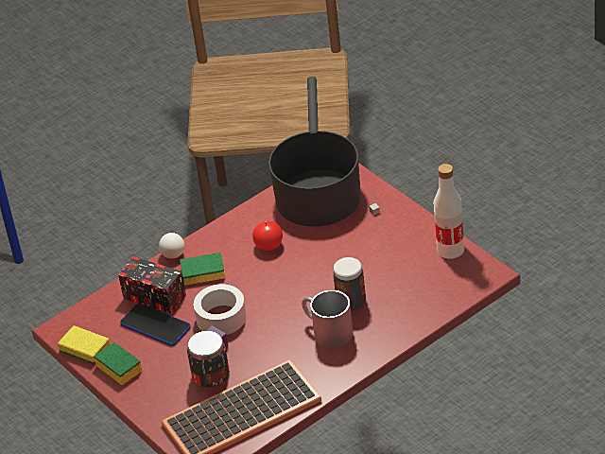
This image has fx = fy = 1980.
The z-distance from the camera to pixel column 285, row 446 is 5.13 meters.
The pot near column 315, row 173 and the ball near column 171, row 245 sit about 0.41 meters from each other.
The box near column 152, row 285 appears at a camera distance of 4.23 meters.
